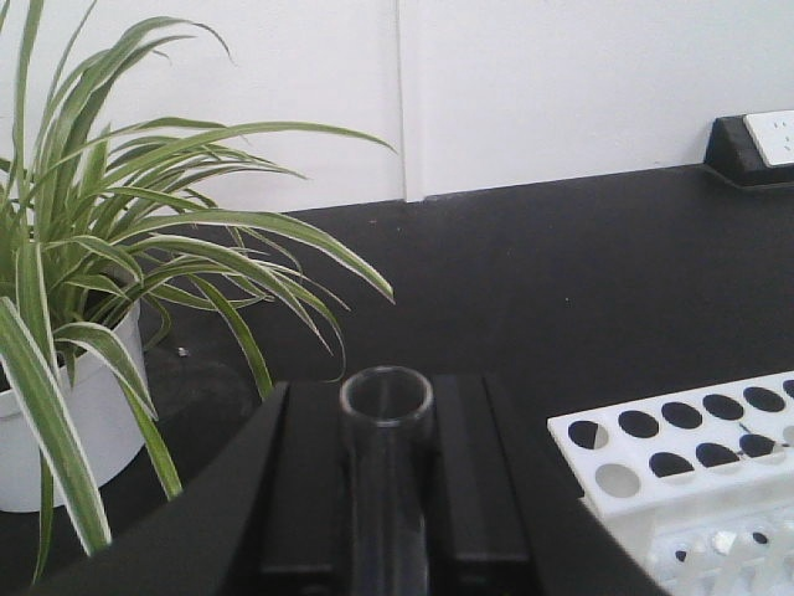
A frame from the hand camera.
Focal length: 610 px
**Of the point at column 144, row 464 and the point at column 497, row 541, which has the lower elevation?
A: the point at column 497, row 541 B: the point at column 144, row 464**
B

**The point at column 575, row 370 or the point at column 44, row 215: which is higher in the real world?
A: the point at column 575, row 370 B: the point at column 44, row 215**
B

